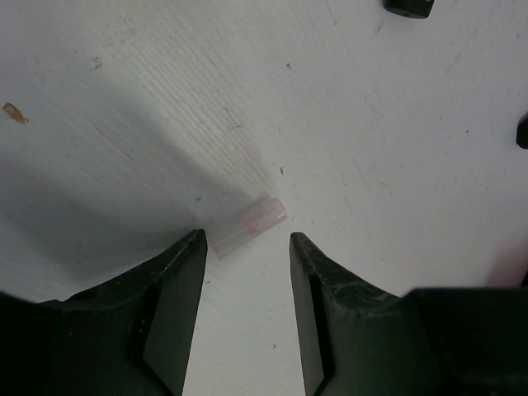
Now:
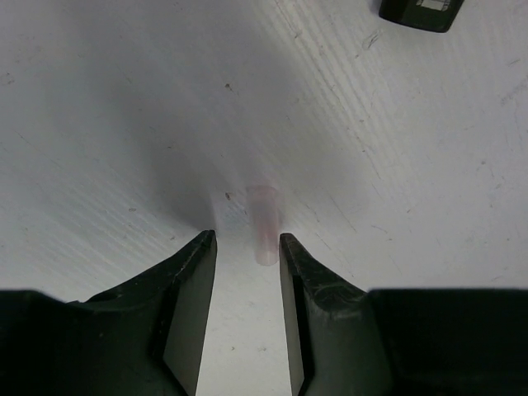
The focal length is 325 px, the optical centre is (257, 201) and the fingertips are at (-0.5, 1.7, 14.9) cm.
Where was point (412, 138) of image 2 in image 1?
[402, 102]
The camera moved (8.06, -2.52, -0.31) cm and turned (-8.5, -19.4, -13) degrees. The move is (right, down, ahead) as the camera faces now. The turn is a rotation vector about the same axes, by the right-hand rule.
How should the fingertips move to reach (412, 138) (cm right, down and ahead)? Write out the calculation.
In image 1: (402, 102)
Lens distortion: small
Without the rotation = (402, 102) rotated by (8.5, 19.4, 13) degrees = (615, 73)
Parallax in x = 615 - 412 = 203 px
Pixels from centre = 615 - 257 = 358 px
Depth = (focal length * move right - pixels from centre * move ahead) / parallax = (325 * 8.06 - 358 * (-0.31)) / 203 = (2619.5 - (-110.98)) / 203 = 2730.48 / 203 = 13.5 cm
Right of the camera = (x - centre x) * depth / focal length = (412 - 257) * 13.5 / 325 = 6.4 cm
Down from the camera = (y - centre y) * depth / focal length = (138 - 201) * 13.5 / 325 = -2.6 cm
From the fingertips = (right, down, depth) - fingertips = (6.4, -2.6, 13.5) - (-0.5, 1.7, 14.9) = (6.9, -4.3, -1.4) cm
Between the fingers? no
